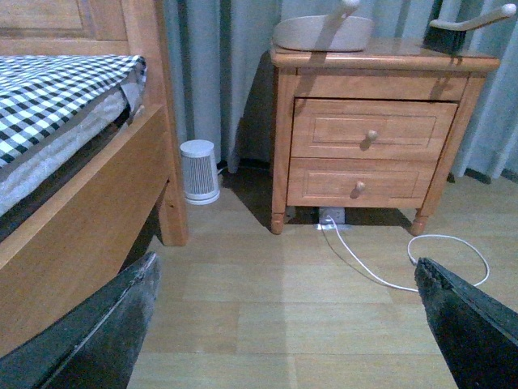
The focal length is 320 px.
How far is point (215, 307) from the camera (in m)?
0.726
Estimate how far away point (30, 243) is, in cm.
29.0
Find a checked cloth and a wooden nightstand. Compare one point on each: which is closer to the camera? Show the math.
Checked cloth: pixel (44, 89), depth ≈ 40.7 cm
Wooden nightstand: pixel (371, 121), depth ≈ 76.0 cm
Depths: 40.7 < 76.0
Answer: checked cloth
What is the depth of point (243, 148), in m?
1.185
